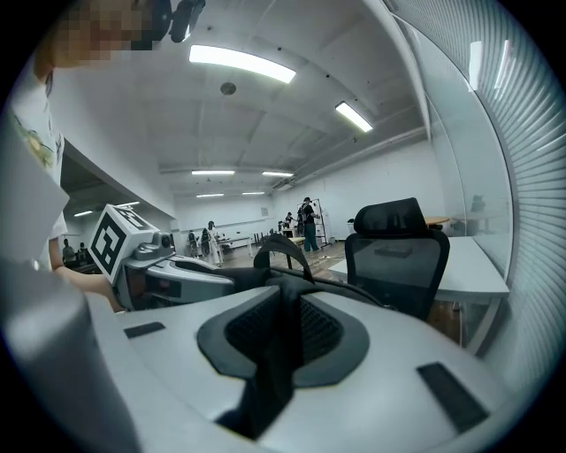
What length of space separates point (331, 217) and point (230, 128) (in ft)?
13.954

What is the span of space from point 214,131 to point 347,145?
3671mm

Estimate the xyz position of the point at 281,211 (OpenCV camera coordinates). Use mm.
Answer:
(-196, -572, 6376)

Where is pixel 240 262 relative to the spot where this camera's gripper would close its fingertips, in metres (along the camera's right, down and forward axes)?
(-1.578, 1.316, 4.379)

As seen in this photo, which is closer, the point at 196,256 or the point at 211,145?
the point at 211,145

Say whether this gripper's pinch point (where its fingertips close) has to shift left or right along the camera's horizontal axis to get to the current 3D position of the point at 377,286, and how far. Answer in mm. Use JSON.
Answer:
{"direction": "right", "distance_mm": 488}

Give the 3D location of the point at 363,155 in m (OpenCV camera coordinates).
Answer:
(2.205, -1.956, 3.249)

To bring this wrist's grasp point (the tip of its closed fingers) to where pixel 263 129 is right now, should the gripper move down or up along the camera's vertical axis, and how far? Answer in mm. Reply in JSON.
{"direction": "up", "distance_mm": 2614}

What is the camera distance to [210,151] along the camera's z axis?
137.33 inches

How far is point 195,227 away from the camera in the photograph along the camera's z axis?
18.335 feet

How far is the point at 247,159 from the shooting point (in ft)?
14.484

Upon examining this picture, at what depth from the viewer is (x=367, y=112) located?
238.1 centimetres

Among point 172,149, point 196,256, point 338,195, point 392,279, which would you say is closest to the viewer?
point 392,279

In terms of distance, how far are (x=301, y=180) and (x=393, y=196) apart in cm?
353.6

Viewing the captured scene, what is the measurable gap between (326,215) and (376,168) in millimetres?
2277

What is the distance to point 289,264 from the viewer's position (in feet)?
8.839

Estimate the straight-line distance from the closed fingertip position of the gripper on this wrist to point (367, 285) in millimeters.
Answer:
750

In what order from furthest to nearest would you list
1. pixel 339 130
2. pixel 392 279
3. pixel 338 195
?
pixel 338 195 → pixel 339 130 → pixel 392 279

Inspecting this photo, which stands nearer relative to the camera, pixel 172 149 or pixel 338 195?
pixel 172 149

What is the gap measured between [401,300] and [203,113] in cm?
399.6

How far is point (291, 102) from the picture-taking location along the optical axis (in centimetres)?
234.8

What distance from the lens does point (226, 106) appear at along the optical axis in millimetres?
2154

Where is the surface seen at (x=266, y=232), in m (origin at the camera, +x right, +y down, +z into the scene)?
(-0.924, 0.412, 6.378)

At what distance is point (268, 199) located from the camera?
6483mm

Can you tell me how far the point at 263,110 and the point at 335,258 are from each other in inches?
154.37

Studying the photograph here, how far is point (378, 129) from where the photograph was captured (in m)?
2.538

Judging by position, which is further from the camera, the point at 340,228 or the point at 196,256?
the point at 196,256
